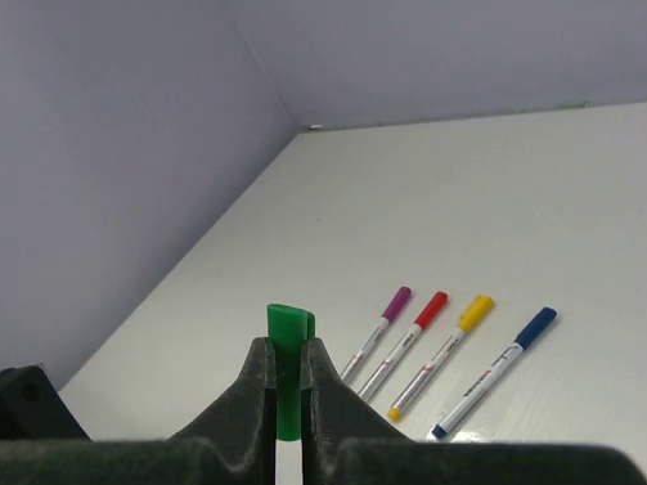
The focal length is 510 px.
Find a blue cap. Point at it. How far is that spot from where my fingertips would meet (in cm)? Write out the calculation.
Where the fingertips would meet: at (290, 348), depth ≈ 15.0 cm
Blue cap: at (547, 314), depth ≈ 40.7 cm
Ahead = object depth − fingertip depth = 40.7 − 15.0 = 25.7 cm
Right of the fingertips ≈ 20.7 cm
Down from the fingertips ≈ 0.0 cm
Total distance = √(ahead² + right² + down²) = √(25.7² + 20.7² + 0.0²) = 33.0 cm
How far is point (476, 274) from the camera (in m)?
0.487
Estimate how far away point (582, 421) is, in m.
0.346
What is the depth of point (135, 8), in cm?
74.4
